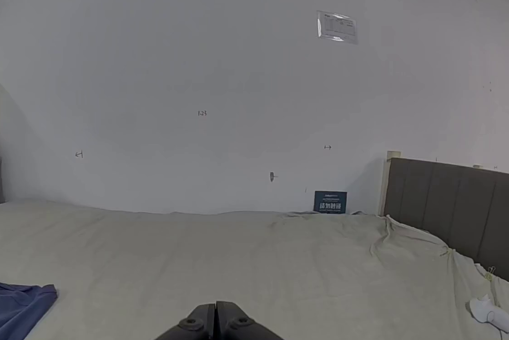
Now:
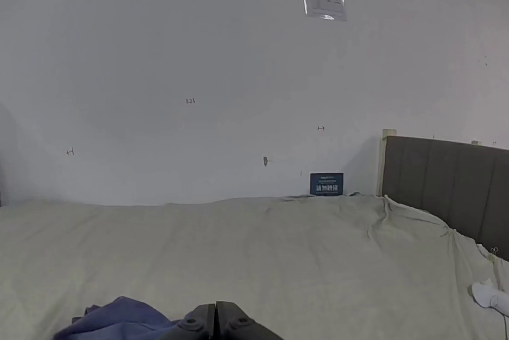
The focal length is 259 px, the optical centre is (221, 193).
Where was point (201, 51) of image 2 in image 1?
[215, 65]
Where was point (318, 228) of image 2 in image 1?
[322, 243]
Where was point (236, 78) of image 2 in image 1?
[247, 94]
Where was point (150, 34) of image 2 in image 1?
[166, 45]
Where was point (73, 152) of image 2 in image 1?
[82, 155]
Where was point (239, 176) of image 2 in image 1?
[245, 189]
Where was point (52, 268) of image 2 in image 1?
[59, 267]
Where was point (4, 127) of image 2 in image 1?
[14, 124]
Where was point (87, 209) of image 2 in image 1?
[93, 212]
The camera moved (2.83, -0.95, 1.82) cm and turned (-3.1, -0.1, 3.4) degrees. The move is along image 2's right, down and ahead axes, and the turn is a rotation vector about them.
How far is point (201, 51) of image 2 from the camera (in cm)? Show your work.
Same point in image 1: (215, 65)
Lens distortion: too large to triangulate
Depth: about 106.2 cm
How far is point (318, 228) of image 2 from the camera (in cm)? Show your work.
Same point in image 1: (322, 243)
Lens distortion: too large to triangulate
Depth: about 78.0 cm
